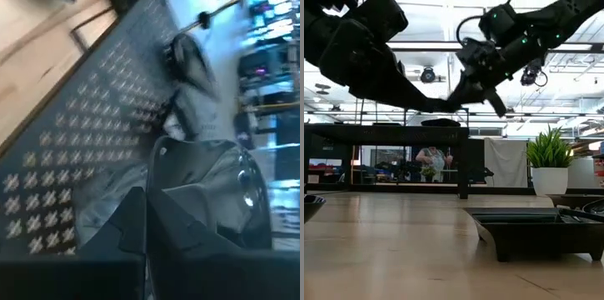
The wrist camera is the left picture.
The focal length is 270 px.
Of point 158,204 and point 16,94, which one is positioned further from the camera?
point 16,94

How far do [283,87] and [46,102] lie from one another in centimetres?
452.2

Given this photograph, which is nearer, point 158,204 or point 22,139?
point 158,204

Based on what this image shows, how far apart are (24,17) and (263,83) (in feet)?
14.561

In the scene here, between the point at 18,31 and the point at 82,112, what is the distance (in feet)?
0.628

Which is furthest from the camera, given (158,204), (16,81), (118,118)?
(16,81)

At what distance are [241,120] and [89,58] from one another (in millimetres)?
4195

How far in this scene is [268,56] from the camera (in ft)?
13.967

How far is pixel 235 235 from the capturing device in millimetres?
139

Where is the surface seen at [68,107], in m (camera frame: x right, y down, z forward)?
(-0.049, -0.026, 0.157)

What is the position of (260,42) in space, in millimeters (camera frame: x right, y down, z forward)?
(1698, -1665, 4425)

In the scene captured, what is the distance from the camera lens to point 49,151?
14.1 cm

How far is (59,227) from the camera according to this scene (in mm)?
141

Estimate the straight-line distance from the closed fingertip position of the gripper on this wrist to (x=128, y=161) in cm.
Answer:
9.4

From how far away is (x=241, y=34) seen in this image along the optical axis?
451.0 centimetres

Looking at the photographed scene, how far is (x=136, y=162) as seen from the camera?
21.0 cm

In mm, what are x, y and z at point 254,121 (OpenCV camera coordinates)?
(1485, -413, 4084)

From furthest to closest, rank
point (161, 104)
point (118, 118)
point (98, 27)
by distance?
point (98, 27) → point (161, 104) → point (118, 118)

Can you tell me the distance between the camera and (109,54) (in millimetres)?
198

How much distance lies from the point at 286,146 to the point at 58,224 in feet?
13.841

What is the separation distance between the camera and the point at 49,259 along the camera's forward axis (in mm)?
34

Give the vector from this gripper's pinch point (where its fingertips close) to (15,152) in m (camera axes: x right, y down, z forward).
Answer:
(-0.063, -0.018, 0.015)

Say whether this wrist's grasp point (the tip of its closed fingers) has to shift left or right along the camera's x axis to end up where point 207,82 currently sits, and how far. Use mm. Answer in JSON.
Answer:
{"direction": "right", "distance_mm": 70}

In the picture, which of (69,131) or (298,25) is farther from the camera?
(298,25)

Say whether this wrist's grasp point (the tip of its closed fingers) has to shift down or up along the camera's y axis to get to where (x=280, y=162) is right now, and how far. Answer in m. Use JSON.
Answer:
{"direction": "down", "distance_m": 0.143}

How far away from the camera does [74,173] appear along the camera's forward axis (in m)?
0.155

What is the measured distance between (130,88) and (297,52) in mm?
4702
